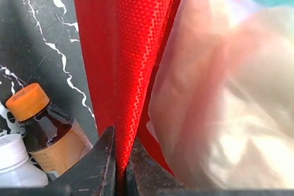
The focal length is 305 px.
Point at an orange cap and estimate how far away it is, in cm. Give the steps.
Pixel: (28, 102)
Endpoints: (12, 113), (42, 91)
Span in the image = sqrt((42 - 12)**2 + (113 - 91)**2) = 37 px
Real span ~ 2.7 cm
Depth = focal length * real span / span in the image = 305 * 2.7 / 37 = 22.3 cm
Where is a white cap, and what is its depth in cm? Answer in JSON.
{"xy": [11, 162], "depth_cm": 21.3}
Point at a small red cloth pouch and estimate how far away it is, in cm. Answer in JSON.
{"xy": [127, 12], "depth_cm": 9.0}
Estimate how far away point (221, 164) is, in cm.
9.0
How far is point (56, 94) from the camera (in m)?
0.266
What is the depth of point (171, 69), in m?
0.102
